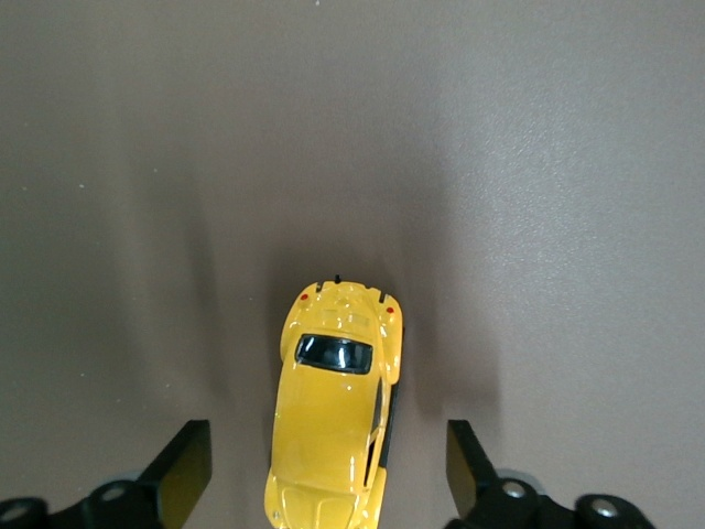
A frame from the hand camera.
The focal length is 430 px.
<question>How much do the fingers need to go left or right to get in line with the car @ [334, 413], in centimeters? Tell me briefly.</question>
<answer>It comes to 0.3 centimeters right.</answer>
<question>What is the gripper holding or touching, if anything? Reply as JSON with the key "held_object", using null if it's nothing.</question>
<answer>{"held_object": null}</answer>
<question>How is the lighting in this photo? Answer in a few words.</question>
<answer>Dim, with soft shadows</answer>
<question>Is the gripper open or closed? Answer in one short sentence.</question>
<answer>The gripper is open.</answer>
